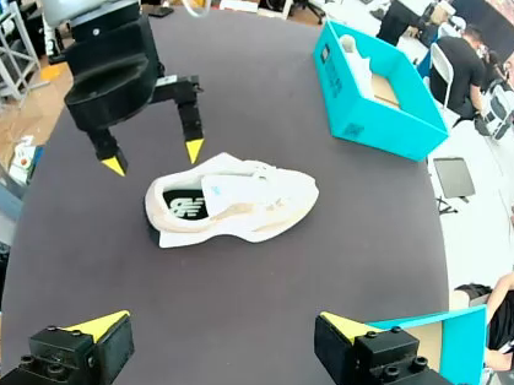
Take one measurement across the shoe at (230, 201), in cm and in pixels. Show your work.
True size ≈ 12.6 cm
Edge pixels: (228, 153), (233, 235)
Apparent size = √((233 - 228)² + (235 - 153)²) = 82 px
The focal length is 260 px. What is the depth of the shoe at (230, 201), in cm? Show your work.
Depth = focal length × true size / apparent size = 260 × 12.6 / 82 = 40.0 cm
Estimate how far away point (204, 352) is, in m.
0.368
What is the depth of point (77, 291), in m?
0.373
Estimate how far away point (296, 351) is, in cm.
38.1
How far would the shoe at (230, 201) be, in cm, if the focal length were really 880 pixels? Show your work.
Depth = focal length × true size / apparent size = 880 × 12.6 / 82 = 135.2 cm
